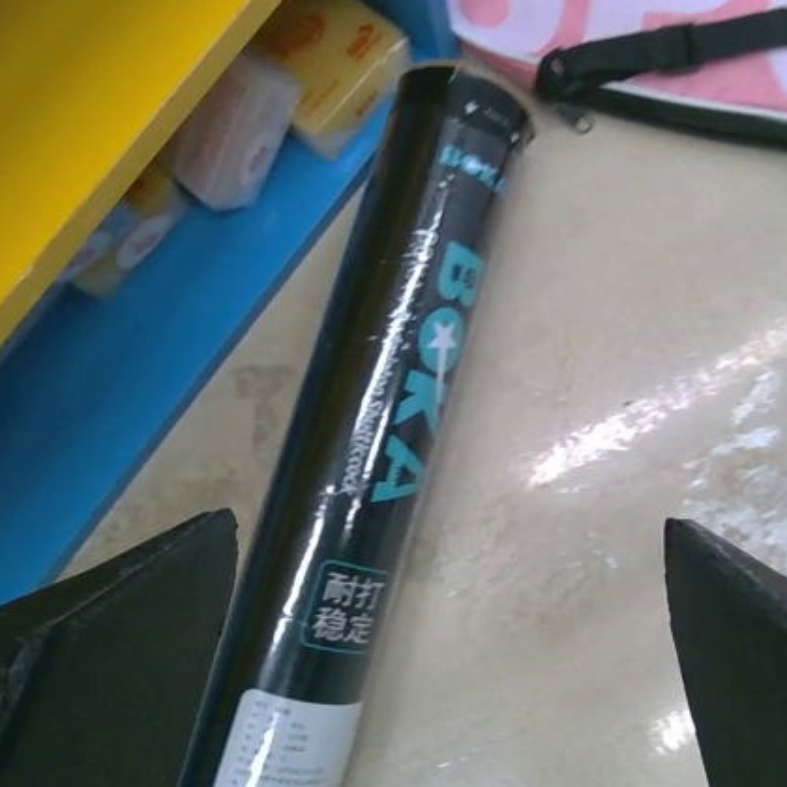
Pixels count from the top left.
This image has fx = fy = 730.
Fingertips: closer than 0.4 m to the black tube located at column 270, row 748? Reply YES or NO.

YES

